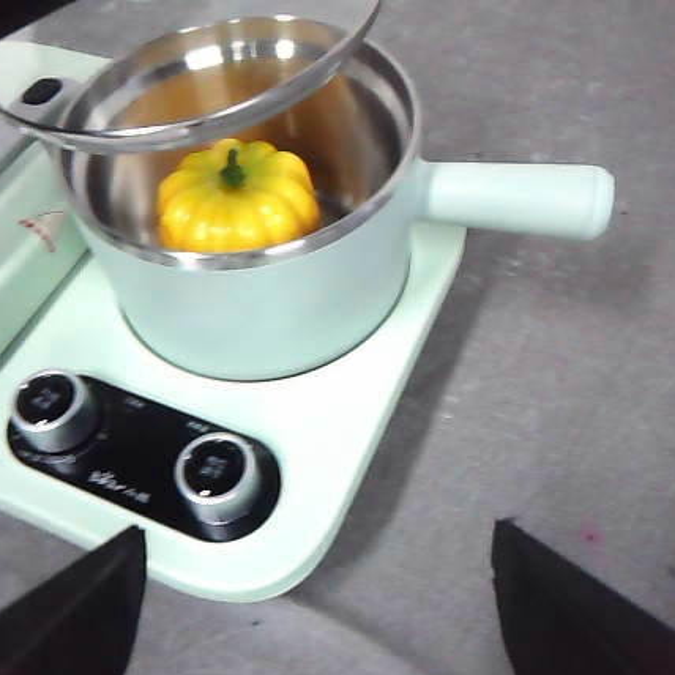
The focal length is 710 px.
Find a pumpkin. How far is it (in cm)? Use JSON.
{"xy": [237, 193], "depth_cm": 33.5}
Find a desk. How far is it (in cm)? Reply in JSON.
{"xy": [650, 410], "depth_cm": 37.3}
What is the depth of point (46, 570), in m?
0.353
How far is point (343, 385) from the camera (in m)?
0.332
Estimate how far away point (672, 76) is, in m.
0.519
